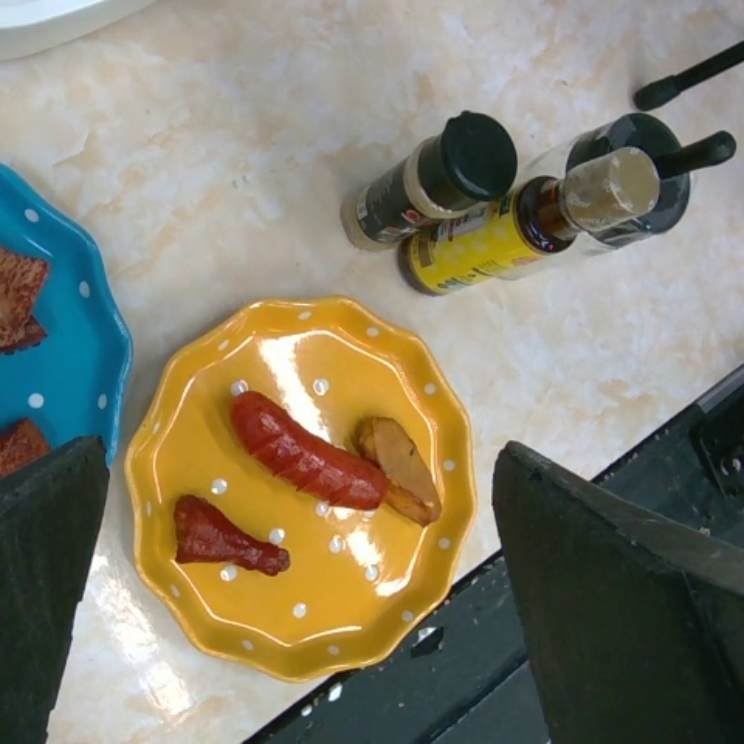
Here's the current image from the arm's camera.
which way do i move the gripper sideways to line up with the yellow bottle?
Right.
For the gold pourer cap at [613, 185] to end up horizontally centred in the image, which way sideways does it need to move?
Left.
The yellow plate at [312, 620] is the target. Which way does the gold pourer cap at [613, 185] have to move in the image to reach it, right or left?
Left.
